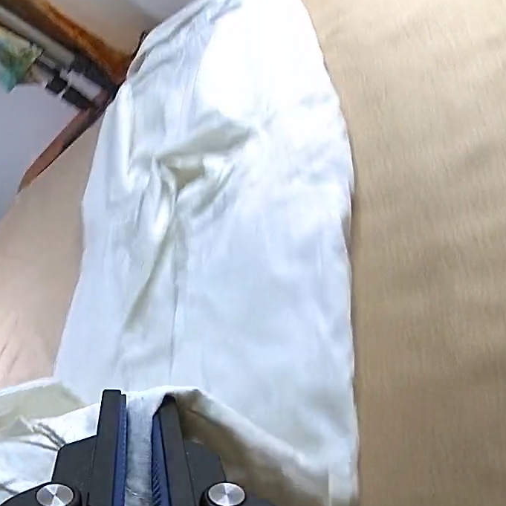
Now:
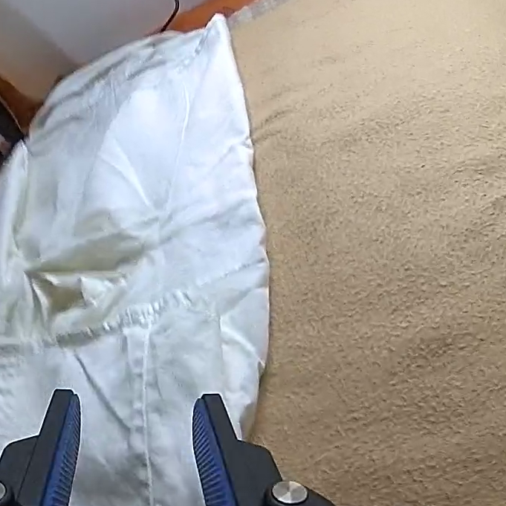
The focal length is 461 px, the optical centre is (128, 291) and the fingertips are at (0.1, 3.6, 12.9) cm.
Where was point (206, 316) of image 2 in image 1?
[306, 162]
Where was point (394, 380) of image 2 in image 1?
[453, 186]
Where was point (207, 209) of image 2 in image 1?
[295, 97]
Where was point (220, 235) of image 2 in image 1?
[307, 110]
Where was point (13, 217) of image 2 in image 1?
[127, 139]
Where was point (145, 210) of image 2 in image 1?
[246, 108]
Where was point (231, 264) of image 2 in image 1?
[319, 127]
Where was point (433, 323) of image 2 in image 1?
[473, 146]
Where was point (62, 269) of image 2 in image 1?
[186, 153]
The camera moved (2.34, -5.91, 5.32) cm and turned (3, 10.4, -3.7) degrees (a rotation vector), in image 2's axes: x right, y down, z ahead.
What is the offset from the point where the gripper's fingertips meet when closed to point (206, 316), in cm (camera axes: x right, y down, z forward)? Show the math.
Match in image 1: (306, 162)
Lens distortion: too large to triangulate
Depth ≈ 18.1 cm
Right of the camera = (x − centre x) × depth ÷ focal length = (206 − 128) × 18.1 ÷ 461 = 3.1 cm
Down from the camera = (y − centre y) × depth ÷ focal length = (316 − 291) × 18.1 ÷ 461 = 1.0 cm
Offset = (right, down, depth) − fingertips = (3.1, 1.0, 18.1) − (0.1, 3.6, 12.9) = (3.0, -2.6, 5.2) cm
If I closed now, would that point be between the fingertips? no
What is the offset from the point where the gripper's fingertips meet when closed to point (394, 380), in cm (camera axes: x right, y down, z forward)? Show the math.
Match in image 1: (453, 186)
Lens distortion: too large to triangulate
Depth ≈ 13.4 cm
Right of the camera ≈ 8.9 cm
Down from the camera ≈ 3.0 cm
Offset = (right, down, depth) − fingertips = (8.9, 3.0, 13.4) − (0.1, 3.6, 12.9) = (8.8, -0.6, 0.5) cm
If I closed now, would that point be between the fingertips? no
